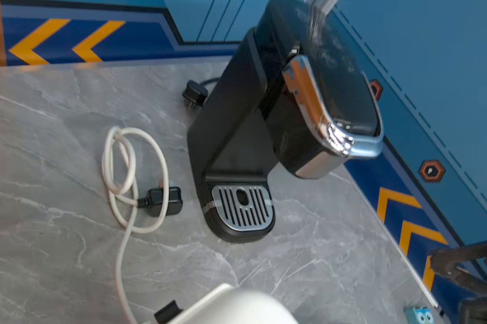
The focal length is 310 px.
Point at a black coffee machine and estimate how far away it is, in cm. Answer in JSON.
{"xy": [290, 109], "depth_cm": 32.1}
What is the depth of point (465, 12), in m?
0.523
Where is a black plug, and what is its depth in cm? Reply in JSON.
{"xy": [152, 202], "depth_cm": 39.3}
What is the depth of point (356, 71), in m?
0.329
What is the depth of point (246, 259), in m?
0.449
